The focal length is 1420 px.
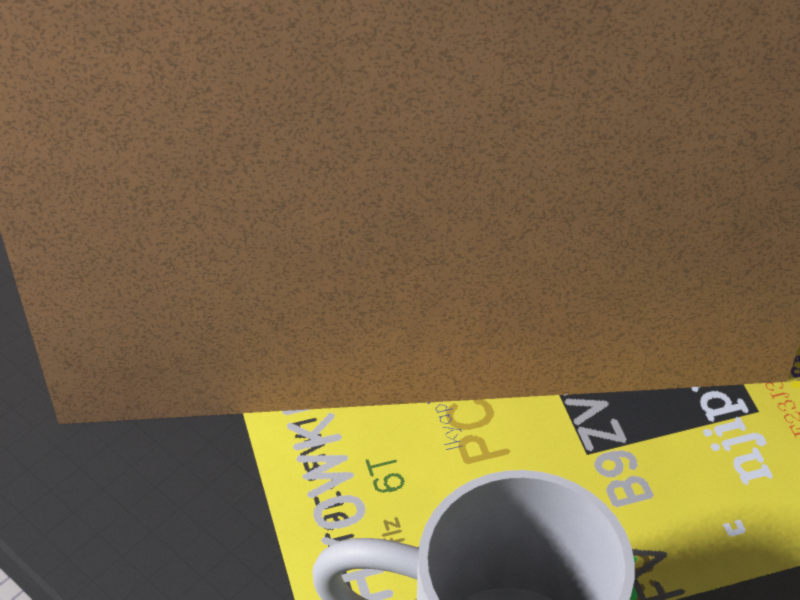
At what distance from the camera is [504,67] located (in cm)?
45.2

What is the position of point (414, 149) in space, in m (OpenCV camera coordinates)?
(0.005, -0.050, 0.475)

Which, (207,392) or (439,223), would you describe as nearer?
(439,223)

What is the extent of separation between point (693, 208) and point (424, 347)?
0.389 feet

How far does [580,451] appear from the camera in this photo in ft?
1.861

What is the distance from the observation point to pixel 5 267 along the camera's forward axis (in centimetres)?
63.2

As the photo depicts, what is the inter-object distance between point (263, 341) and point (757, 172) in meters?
0.194

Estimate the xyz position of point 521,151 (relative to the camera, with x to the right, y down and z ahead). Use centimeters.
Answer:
(4.1, -5.0, 48.0)

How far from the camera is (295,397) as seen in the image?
1.882ft

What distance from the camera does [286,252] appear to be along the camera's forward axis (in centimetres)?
50.9

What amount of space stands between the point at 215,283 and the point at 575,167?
0.137m

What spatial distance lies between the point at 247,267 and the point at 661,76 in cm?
16.2

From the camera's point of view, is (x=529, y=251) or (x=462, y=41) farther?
(x=529, y=251)

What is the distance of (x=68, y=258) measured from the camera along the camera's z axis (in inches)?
19.79

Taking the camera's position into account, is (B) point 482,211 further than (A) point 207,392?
No

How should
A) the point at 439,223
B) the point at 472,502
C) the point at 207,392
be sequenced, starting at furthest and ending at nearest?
1. the point at 207,392
2. the point at 439,223
3. the point at 472,502

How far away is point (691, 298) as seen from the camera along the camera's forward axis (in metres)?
0.545

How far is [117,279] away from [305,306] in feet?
0.230

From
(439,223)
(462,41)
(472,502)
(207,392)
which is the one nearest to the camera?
(462,41)

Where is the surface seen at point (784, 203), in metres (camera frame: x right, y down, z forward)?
(0.138, -0.035, 0.509)

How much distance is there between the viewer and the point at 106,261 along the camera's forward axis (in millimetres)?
505

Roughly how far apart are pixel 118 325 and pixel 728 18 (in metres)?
0.246

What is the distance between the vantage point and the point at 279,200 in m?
0.489
